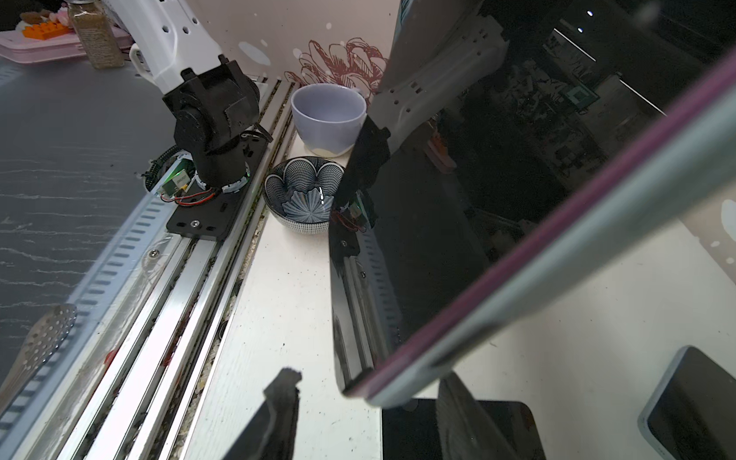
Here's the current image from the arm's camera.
Operator: What's the distance to the spot at pixel (31,274) from the camera position (centimeters)?
Robot: 31.2 cm
Operator: Depth to the spot at pixel (527,368), please. I need it in centimeters.
Robot: 32.5 cm
Operator: What is the depth value of the spot at pixel (23,122) (centimeters)?
Robot: 44.3 cm
Operator: What is the distance between the spot at pixel (527,368) and the spot at pixel (184,74), measured point to point (centimeters)?
Robot: 46.3 cm
Operator: Check which of the spot at pixel (440,367) and the spot at pixel (322,102) is farther from the camera.
Robot: the spot at pixel (322,102)
Operator: Is it the spot at pixel (249,198) or the spot at pixel (184,74) that's closer to the camera?
Robot: the spot at pixel (184,74)
